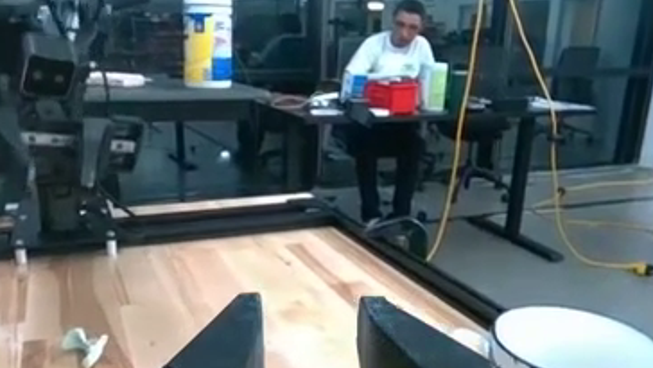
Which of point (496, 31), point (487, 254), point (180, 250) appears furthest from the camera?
point (496, 31)

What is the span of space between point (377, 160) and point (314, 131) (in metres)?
0.365

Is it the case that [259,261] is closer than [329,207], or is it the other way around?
[259,261]

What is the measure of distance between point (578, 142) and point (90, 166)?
4.651 m

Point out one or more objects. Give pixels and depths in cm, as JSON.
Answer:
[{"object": "seated person", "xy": [397, 45], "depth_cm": 288.0}]

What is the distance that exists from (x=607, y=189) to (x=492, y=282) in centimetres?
209.2

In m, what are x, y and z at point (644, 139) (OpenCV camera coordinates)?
(2.429, -0.335, 4.794)

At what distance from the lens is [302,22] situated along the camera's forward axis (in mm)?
3680

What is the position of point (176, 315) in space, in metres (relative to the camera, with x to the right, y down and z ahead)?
(-0.145, 0.127, 0.547)

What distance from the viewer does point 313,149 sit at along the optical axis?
2919 mm

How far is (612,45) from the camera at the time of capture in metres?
4.606

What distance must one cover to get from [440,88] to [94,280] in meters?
2.401

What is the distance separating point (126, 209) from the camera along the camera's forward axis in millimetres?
852

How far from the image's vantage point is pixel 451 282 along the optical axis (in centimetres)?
63.7

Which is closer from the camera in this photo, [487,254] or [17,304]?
[17,304]

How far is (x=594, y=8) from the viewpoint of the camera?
4517mm

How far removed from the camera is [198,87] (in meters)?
1.323

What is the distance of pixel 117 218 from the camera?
0.752 meters
